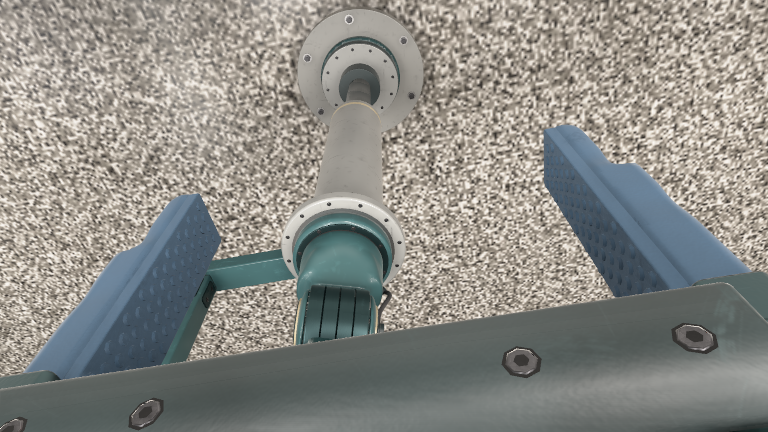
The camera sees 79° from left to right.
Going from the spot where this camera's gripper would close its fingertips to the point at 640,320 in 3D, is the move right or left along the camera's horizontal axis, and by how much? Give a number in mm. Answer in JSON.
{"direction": "right", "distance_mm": 37}

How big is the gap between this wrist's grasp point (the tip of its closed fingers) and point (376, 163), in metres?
0.68

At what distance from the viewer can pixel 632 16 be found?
1.36m

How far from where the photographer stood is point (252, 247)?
1.79 meters

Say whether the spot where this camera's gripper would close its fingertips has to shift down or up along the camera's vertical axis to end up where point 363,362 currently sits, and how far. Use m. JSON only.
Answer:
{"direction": "down", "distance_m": 0.029}

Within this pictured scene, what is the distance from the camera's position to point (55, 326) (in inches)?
78.69

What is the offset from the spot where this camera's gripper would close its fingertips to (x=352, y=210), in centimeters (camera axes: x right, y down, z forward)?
(-3.8, 0.2, 47.1)

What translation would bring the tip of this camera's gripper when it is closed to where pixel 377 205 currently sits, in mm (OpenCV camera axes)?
(-5, -5, 473)

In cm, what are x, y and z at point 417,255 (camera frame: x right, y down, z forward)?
(13.2, 15.5, 181.9)

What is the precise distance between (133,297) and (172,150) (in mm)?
1612

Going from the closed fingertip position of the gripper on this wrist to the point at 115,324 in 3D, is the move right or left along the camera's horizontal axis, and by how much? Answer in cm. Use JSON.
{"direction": "left", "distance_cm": 5.6}

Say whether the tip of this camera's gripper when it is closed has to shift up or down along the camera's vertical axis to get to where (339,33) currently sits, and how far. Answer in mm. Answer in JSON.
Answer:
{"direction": "up", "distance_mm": 513}

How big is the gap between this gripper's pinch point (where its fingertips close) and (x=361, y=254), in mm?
438

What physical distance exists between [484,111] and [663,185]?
0.73m

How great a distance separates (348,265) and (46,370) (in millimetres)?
489

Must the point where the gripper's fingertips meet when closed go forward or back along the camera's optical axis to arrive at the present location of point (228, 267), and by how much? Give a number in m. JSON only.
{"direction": "forward", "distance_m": 0.550}

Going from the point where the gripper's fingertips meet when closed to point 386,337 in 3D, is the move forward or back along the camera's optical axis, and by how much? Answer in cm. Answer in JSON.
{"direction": "back", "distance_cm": 8.7}

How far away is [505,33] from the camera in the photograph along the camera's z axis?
1.38m

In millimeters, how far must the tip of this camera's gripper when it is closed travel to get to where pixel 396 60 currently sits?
1297

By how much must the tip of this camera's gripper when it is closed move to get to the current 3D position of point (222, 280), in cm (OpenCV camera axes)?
(-24.5, 10.9, 56.3)
